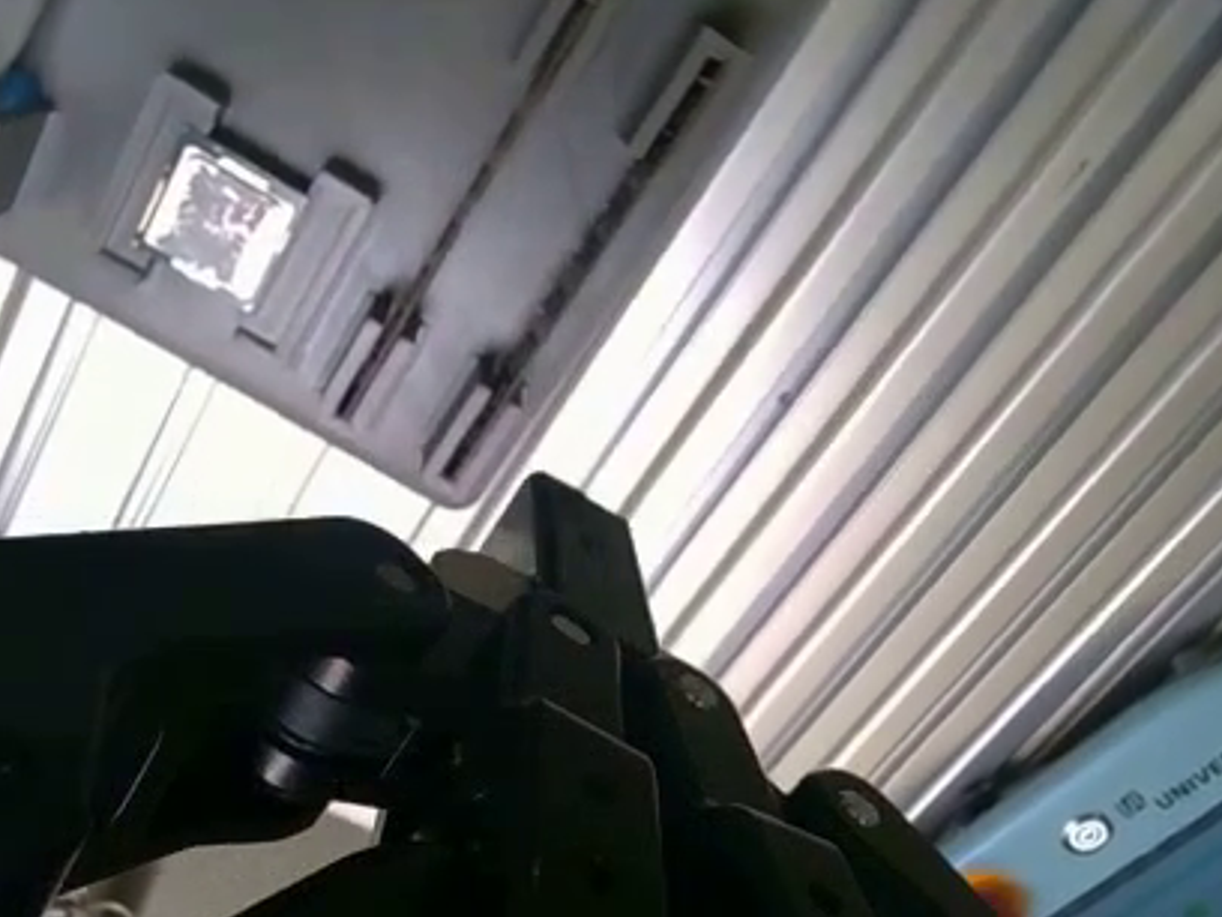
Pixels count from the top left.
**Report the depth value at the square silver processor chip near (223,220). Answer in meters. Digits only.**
0.325

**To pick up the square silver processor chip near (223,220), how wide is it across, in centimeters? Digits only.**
3.7

